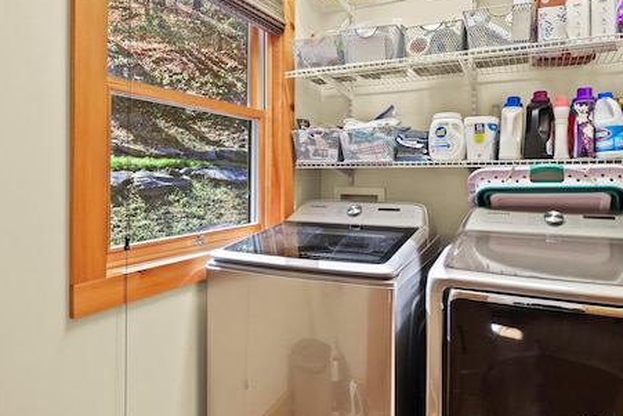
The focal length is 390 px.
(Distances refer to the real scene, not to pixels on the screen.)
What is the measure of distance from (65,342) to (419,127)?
168cm

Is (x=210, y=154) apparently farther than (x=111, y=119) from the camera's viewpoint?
Yes

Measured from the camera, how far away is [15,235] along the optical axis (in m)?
1.01

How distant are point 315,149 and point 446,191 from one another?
71cm

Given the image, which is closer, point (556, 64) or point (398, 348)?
point (398, 348)

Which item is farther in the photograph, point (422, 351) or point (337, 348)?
point (422, 351)

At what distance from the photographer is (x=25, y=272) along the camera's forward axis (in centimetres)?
103

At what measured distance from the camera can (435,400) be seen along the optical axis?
3.80 feet

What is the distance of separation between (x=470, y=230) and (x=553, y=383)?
587mm

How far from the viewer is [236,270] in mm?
1446

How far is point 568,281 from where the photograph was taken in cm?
101

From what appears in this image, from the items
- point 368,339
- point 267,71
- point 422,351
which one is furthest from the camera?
point 267,71

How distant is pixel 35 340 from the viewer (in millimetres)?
1061

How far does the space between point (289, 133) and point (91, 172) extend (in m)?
0.98

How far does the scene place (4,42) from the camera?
37.7 inches

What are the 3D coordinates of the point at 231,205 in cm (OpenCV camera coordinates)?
(-36, -2, 186)

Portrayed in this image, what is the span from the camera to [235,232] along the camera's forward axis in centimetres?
182

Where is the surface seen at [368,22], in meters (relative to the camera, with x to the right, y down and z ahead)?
(0.30, -0.97, 1.96)

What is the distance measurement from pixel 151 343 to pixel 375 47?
144cm

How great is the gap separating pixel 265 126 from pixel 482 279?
1258 millimetres

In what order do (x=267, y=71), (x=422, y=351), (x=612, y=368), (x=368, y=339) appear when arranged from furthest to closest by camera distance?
(x=267, y=71)
(x=422, y=351)
(x=368, y=339)
(x=612, y=368)

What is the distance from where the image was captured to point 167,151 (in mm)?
1537

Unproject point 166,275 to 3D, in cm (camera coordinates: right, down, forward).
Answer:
(-48, 22, 139)
